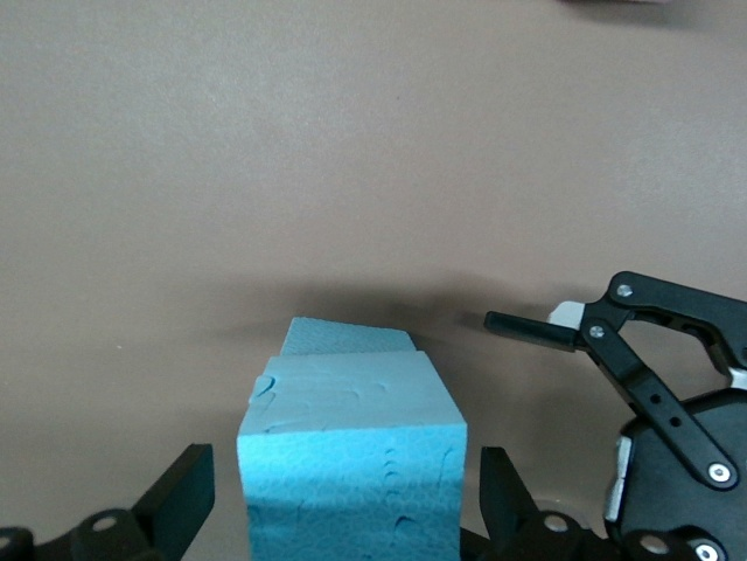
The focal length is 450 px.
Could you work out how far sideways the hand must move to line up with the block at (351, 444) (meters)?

right: 0.004

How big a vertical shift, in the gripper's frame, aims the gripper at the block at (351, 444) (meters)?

up: 0.029

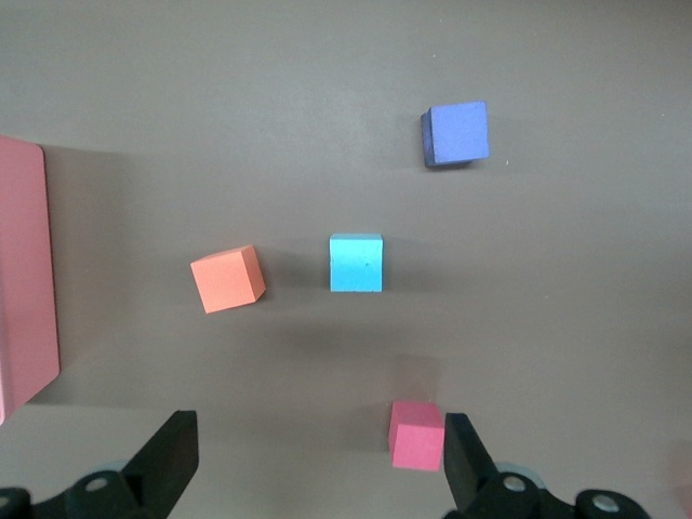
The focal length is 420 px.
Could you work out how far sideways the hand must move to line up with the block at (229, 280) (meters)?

left: 0.124

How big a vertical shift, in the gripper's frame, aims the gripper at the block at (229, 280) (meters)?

up: 0.017

